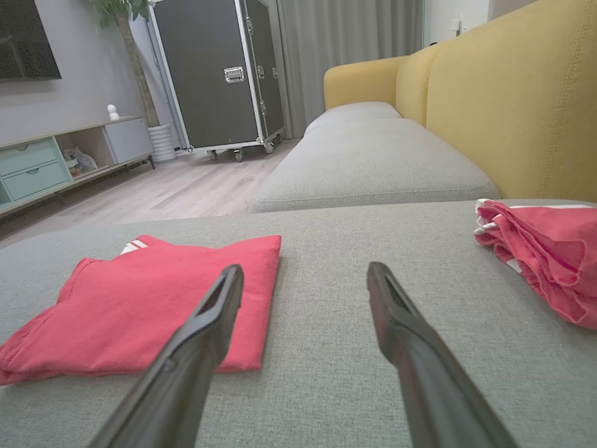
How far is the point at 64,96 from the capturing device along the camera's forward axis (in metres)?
2.50

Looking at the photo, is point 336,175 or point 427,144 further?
point 427,144

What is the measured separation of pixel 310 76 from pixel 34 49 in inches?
94.72

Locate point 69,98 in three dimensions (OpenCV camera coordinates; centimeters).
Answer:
(-186.9, -103.0, 254.6)

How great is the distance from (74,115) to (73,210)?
100.3 cm

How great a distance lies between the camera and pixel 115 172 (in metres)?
3.08

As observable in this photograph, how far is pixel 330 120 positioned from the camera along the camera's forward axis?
6.101ft

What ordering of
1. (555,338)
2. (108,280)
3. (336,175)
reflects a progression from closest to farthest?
(555,338)
(108,280)
(336,175)

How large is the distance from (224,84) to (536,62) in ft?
7.96

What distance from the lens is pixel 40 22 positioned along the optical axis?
2.27 m

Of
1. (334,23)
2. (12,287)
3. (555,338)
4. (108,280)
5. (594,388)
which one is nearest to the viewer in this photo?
(594,388)

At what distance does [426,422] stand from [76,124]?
3261 millimetres

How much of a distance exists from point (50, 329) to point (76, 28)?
342.2 cm

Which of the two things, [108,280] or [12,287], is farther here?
[12,287]

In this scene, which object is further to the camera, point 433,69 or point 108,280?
point 433,69

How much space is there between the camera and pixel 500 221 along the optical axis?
0.27 metres

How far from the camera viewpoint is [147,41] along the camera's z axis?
3.44m

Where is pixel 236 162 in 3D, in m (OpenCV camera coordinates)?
(-0.567, -0.551, 2.831)

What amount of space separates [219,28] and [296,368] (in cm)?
277.2

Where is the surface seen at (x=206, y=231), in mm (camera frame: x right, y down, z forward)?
(-133, 11, 446)

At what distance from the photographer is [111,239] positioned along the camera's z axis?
0.47 m

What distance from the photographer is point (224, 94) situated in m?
2.60

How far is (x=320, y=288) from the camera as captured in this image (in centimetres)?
27.8
